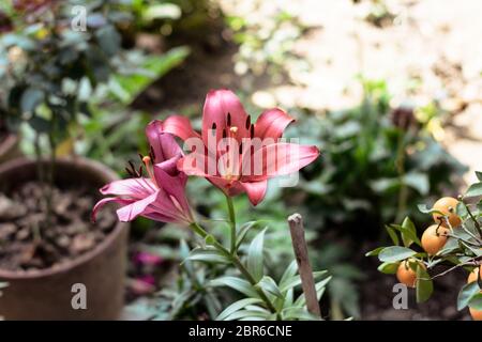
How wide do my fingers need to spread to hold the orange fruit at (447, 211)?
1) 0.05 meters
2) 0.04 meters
2) 0.04 meters
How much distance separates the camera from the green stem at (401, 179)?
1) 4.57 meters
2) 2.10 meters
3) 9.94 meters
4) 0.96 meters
2) 2.10 meters
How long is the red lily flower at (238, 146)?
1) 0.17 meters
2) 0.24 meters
1) 0.17 meters
